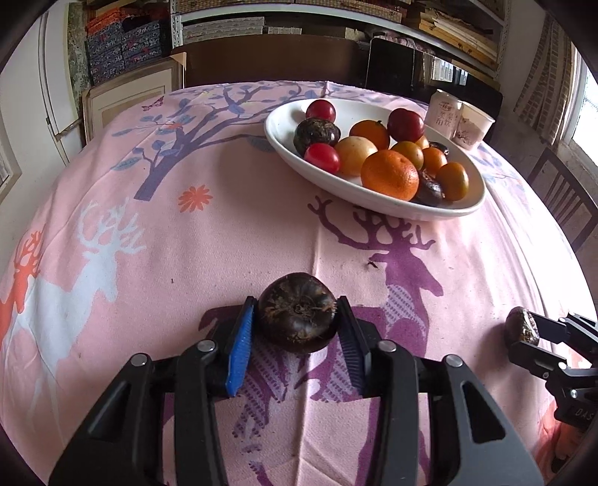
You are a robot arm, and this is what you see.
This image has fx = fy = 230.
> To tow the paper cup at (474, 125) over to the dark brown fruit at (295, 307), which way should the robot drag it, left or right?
Left
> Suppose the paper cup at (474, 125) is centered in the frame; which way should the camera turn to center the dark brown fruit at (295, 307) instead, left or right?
Left
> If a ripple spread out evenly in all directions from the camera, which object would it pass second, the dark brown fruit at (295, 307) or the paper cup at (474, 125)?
The paper cup
